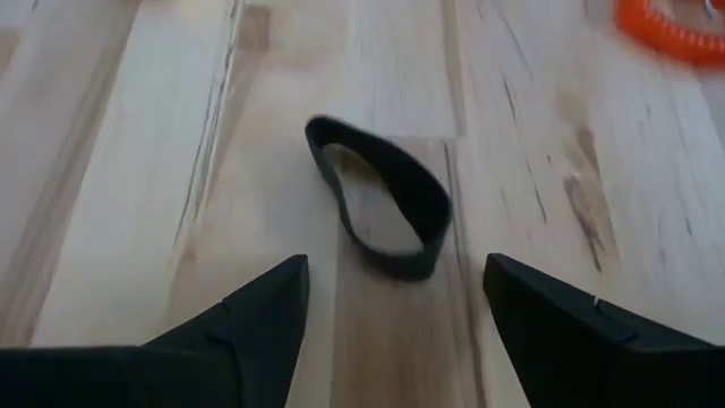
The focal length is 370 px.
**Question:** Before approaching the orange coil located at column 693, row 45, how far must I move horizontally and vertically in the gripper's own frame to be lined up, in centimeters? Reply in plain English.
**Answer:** In the gripper's frame, pointing the fingers straight at the orange coil located at column 693, row 45 calls for a shift of 10.8 centimeters right and 6.3 centimeters up.

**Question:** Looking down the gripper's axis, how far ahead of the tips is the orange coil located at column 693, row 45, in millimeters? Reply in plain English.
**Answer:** The approach-axis offset between the TCP and the orange coil located at column 693, row 45 is 50 millimeters.

